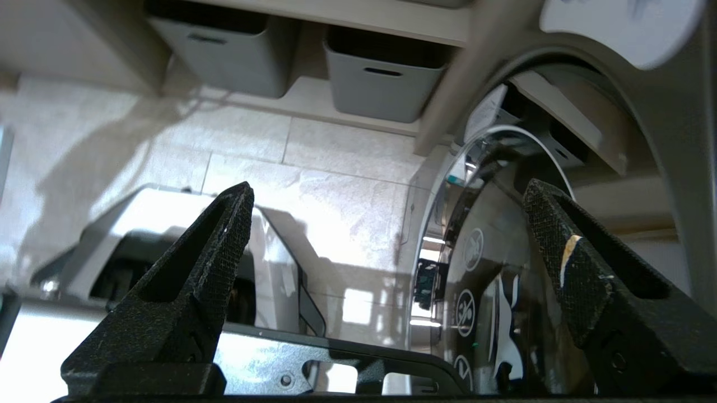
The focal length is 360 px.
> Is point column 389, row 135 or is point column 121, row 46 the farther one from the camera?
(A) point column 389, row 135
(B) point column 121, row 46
(A)
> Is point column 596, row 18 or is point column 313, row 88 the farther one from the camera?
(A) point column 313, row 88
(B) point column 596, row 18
(A)
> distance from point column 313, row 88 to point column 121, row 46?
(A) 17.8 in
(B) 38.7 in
(A)
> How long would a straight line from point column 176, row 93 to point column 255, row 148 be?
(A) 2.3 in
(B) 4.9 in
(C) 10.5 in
(C)
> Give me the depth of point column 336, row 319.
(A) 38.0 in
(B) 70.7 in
(A)
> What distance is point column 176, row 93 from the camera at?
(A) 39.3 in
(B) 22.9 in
(A)
